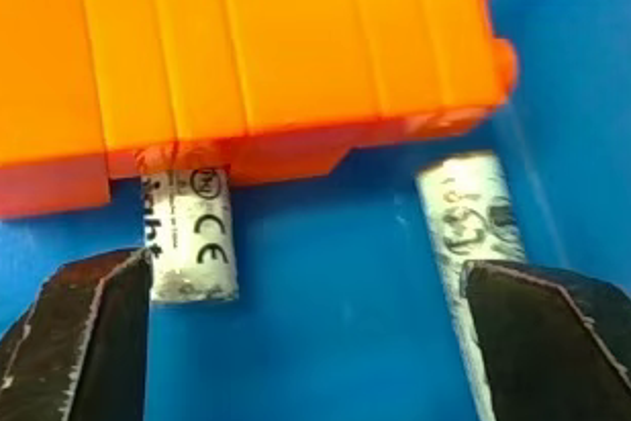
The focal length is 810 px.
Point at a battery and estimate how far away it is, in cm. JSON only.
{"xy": [188, 236], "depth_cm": 11.7}
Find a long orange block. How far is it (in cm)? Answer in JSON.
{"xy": [217, 50], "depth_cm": 10.4}
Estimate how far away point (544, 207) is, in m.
0.138
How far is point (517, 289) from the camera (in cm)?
10.2
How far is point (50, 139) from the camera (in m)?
0.098
